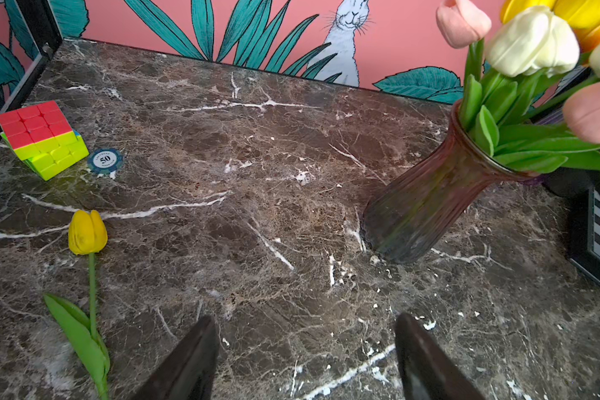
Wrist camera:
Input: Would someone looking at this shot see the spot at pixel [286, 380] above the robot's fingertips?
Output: No
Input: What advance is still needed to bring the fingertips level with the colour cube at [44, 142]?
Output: 230 millimeters
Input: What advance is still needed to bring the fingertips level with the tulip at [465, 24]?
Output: 201 millimeters
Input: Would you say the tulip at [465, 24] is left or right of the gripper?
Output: Right
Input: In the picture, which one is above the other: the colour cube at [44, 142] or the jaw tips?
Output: The colour cube at [44, 142]
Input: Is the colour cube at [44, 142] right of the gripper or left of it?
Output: Left
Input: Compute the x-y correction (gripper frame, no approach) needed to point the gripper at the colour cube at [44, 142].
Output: Left 289 millimeters and down 29 millimeters
